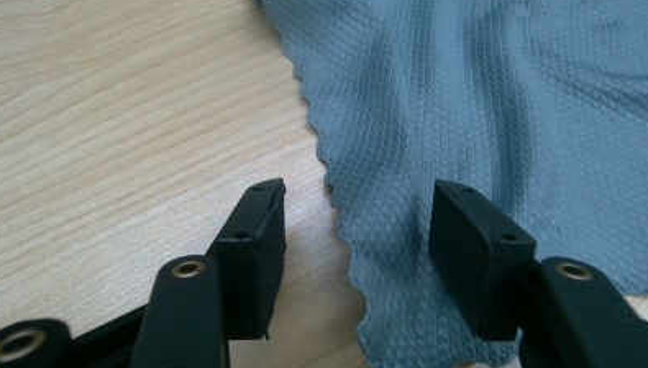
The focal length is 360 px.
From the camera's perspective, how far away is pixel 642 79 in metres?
0.137

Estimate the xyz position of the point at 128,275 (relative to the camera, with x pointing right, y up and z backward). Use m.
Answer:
(-0.059, -0.027, -0.106)

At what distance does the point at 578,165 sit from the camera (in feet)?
0.354

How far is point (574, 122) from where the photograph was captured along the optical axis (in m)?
0.122

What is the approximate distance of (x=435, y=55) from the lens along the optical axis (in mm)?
140

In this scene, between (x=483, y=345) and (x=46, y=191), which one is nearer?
(x=483, y=345)

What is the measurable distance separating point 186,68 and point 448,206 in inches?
4.71

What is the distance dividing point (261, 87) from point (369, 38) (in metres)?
0.051

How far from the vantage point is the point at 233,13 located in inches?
6.48

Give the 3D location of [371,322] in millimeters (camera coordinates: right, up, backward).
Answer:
(12, -35, -89)

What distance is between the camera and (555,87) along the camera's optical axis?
13.4 cm

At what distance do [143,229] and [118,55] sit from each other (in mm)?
85

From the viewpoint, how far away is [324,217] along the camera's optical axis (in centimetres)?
10.8

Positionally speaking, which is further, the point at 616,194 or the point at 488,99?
the point at 488,99

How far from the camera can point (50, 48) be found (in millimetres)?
154

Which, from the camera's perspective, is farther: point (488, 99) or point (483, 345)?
point (488, 99)

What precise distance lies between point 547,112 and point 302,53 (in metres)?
0.096
